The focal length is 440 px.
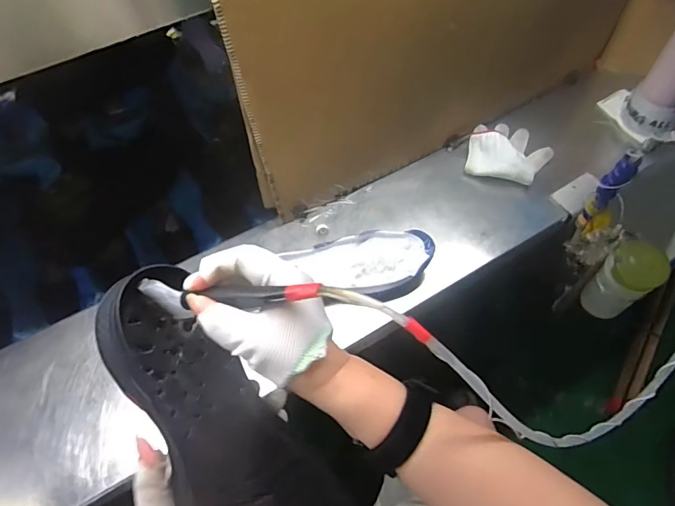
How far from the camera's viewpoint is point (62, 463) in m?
0.514

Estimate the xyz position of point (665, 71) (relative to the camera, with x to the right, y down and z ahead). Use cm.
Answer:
(51.9, -28.8, 69.8)

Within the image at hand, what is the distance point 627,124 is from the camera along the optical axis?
2.536ft

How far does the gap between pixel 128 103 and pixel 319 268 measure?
0.632m

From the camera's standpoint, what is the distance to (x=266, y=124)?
54.6 cm

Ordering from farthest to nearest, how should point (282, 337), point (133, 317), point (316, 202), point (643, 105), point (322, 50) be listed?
1. point (643, 105)
2. point (316, 202)
3. point (322, 50)
4. point (133, 317)
5. point (282, 337)

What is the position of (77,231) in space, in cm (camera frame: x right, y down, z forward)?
(-43.6, -3.6, 73.9)

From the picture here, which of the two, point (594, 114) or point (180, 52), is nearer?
point (594, 114)

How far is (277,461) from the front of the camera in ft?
1.258

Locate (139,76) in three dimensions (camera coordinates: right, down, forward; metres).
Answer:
(-0.414, -0.370, 0.923)

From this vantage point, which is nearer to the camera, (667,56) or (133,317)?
(133,317)

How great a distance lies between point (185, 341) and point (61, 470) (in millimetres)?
296

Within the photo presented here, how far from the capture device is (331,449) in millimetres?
404

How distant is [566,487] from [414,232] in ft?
1.246

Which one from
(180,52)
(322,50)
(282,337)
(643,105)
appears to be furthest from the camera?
(180,52)

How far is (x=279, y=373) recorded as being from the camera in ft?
0.968

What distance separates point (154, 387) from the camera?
339mm

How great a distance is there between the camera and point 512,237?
65.5 cm

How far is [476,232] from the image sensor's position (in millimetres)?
665

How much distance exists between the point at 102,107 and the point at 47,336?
0.558m

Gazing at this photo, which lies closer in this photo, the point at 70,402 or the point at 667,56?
the point at 70,402

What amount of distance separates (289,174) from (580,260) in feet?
1.587

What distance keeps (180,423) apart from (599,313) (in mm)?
716
